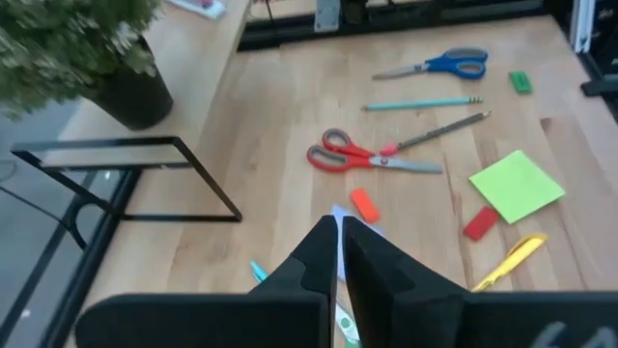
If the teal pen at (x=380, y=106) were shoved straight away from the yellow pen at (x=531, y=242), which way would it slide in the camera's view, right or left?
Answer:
left
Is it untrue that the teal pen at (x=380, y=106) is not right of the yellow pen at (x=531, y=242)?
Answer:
no
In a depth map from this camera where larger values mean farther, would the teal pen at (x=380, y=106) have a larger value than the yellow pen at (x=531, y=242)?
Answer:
yes
